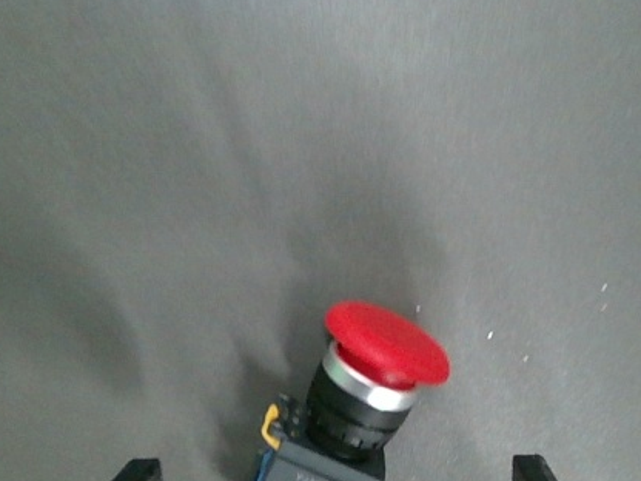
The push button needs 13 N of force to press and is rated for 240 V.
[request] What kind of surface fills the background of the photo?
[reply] A plain grey surface
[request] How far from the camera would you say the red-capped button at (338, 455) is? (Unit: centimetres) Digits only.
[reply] 16.4
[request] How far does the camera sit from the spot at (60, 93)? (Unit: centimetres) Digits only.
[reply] 18.4
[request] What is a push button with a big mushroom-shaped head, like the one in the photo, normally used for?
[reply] Emergency stopping of a machine
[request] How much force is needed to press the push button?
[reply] 13 N
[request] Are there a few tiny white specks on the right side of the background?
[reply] Yes, a few tiny white specks are visible there.
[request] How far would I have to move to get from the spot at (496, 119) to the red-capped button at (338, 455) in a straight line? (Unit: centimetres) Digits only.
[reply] 11.0
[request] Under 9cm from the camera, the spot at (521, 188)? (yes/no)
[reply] no
